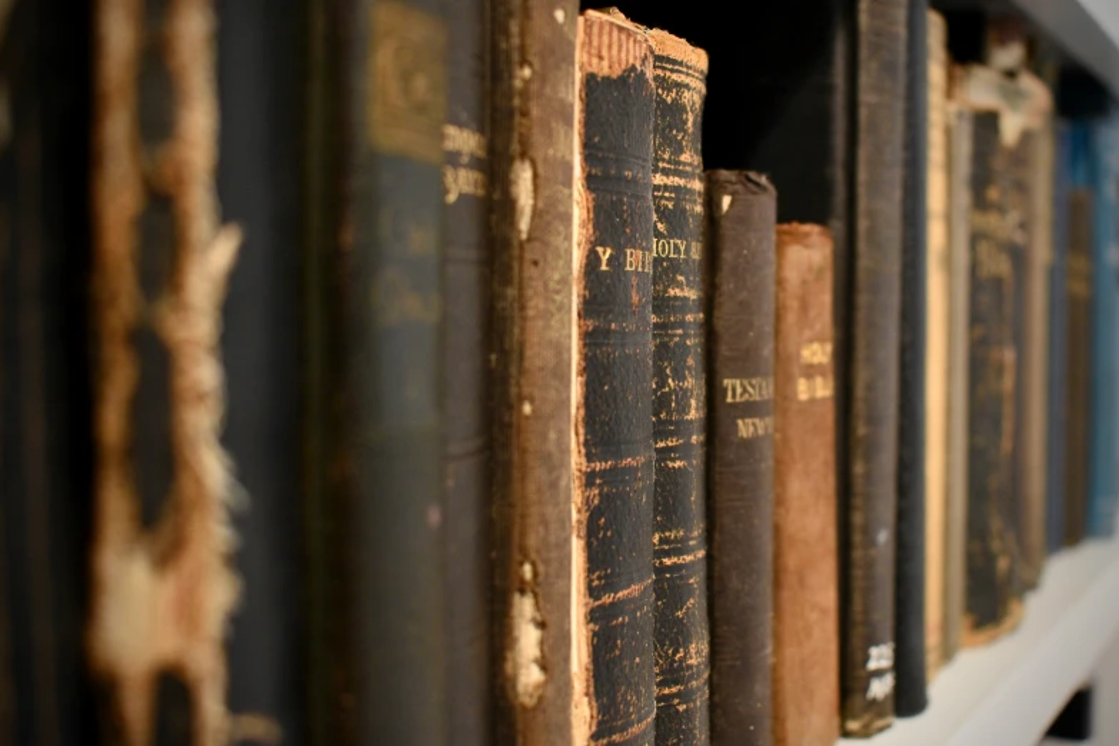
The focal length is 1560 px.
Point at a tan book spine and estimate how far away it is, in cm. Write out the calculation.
Location: (936, 355)
Edges: (931, 675), (936, 17)
Size in pixels = √((936 − 931)² + (675 − 17)²) = 658 px
True size ≈ 22.9 cm
Distance = focal length × true size ÷ size in pixels = 1560 × 22.9 ÷ 658 = 54.3 cm
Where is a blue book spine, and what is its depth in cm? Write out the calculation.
Location: (1058, 339)
Edges: (1053, 549), (1062, 120)
Size in pixels = √((1062 − 1053)² + (549 − 120)²) = 429 px
True size ≈ 19.2 cm
Distance = focal length × true size ÷ size in pixels = 1560 × 19.2 ÷ 429 = 69.8 cm
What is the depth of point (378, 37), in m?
0.32
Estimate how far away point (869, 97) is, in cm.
48.0
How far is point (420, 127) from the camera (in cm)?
33.2
